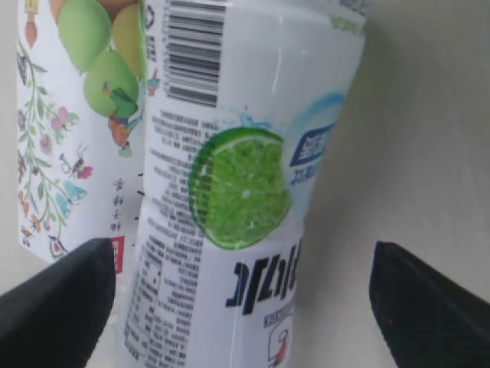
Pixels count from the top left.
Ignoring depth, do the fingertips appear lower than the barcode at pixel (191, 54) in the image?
yes
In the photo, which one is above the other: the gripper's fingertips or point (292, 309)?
the gripper's fingertips
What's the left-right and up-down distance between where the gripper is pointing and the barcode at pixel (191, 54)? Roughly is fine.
15 mm to the left and 65 mm up
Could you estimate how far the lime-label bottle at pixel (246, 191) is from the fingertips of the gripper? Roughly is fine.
about 29 mm
